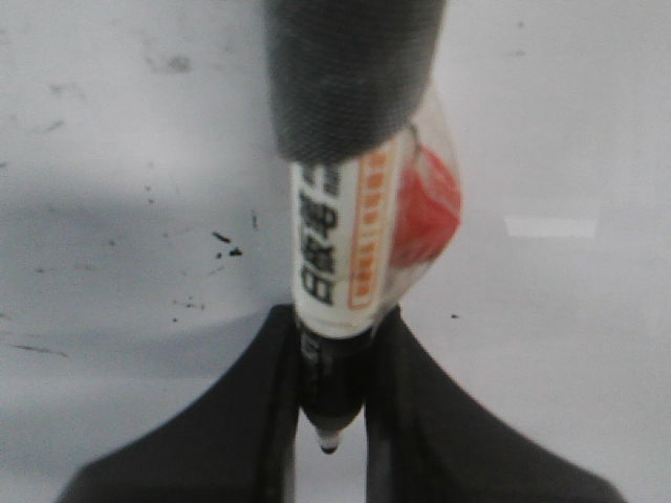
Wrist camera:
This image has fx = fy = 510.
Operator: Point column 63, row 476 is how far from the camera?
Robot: Depth: 6.6 inches.
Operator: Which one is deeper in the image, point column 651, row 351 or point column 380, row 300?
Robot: point column 651, row 351
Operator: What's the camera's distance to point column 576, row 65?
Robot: I'd estimate 3.3 inches.
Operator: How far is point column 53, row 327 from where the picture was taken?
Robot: Somewhere near 5.0 inches.
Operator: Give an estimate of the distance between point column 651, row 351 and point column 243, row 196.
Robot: My estimate is 4.2 inches.
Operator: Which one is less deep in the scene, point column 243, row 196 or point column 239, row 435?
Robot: It looks like point column 239, row 435 is nearer.
